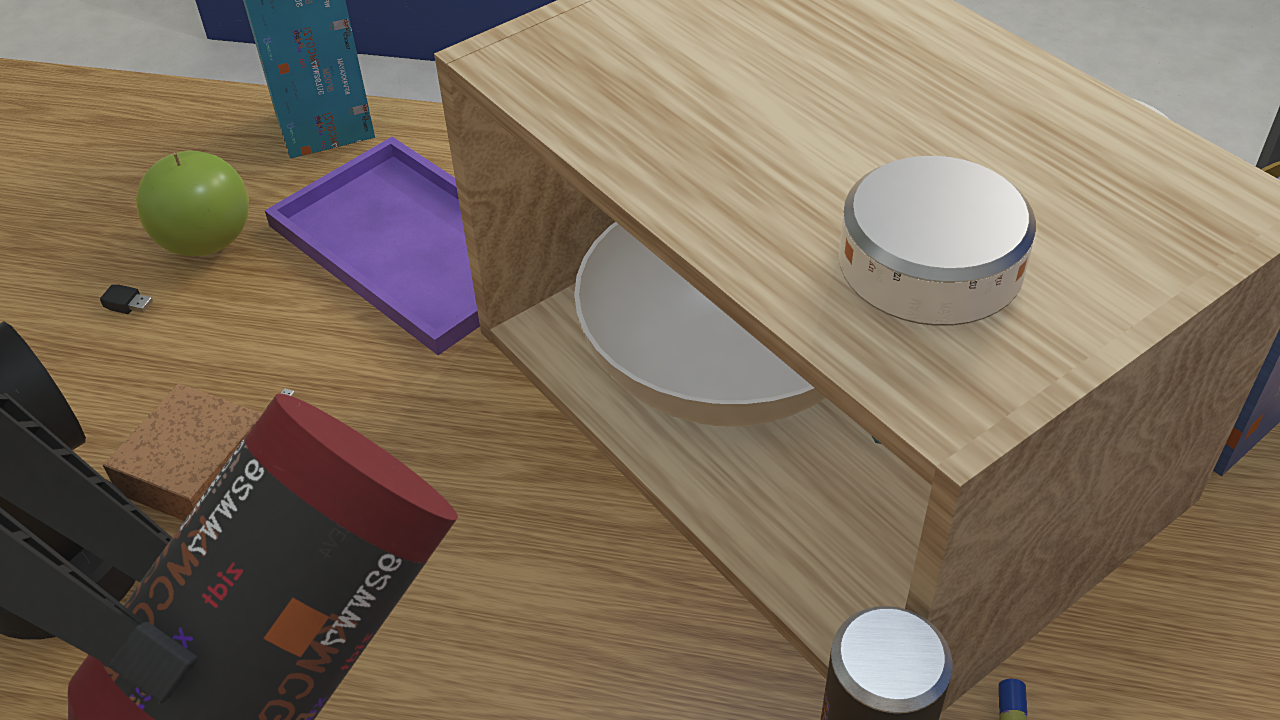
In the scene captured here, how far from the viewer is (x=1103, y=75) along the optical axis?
2.31 meters

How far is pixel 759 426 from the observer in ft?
2.70

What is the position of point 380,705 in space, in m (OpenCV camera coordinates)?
(-0.142, 0.189, 0.711)

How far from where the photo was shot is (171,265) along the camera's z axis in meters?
0.96

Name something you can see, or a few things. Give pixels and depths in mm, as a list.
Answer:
- can [936,240]: 568 mm
- plug [124,299]: 923 mm

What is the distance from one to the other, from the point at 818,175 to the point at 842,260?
7.5 cm

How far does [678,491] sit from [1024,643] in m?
0.22

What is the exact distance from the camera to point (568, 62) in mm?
730

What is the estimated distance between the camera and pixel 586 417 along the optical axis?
83.2cm

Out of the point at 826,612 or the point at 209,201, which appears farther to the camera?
the point at 209,201

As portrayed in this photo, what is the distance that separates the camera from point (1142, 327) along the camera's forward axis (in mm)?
576

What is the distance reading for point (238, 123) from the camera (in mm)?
1079

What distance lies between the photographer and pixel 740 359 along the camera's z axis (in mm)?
857

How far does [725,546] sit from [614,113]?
25.7 cm

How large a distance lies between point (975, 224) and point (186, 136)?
0.73 meters

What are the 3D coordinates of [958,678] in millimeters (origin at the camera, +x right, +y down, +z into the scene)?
(166, 166, 681)

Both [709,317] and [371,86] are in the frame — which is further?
[371,86]
